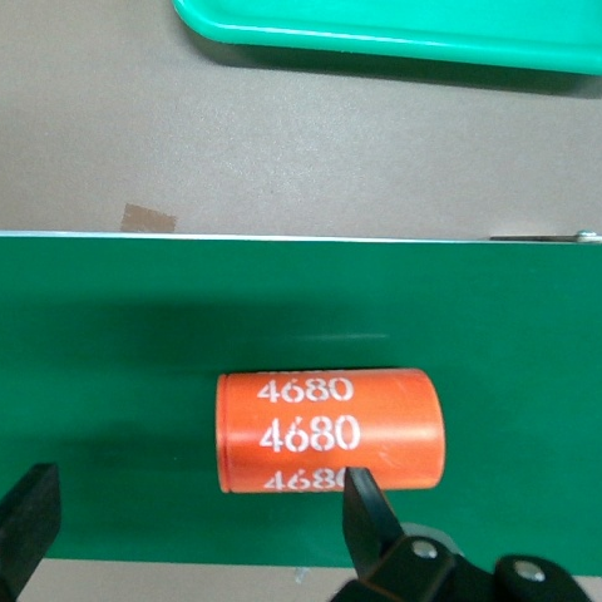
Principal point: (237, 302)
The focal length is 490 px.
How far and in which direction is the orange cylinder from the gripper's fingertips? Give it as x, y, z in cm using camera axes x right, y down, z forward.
(3.0, -1.5, 0.7)
